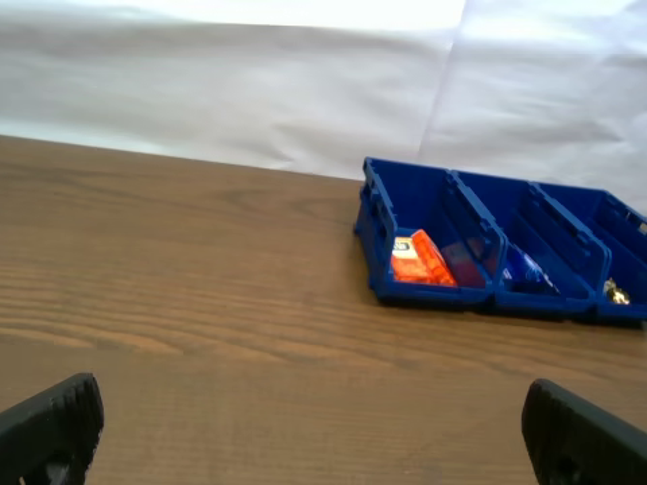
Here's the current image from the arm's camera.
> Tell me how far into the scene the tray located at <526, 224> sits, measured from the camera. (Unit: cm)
Around 49.2 centimeters.
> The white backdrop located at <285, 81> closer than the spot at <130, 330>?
No.
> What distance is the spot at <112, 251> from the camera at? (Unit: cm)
Around 39.5 centimeters.
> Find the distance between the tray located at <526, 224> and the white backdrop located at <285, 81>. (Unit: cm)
Around 32.7 centimeters.
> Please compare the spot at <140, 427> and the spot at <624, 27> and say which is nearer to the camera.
The spot at <140, 427>.
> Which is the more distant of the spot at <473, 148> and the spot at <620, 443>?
The spot at <473, 148>.
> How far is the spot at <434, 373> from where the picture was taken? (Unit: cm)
Around 34.0 centimeters.
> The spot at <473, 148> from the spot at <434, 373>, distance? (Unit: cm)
Around 36.7 centimeters.
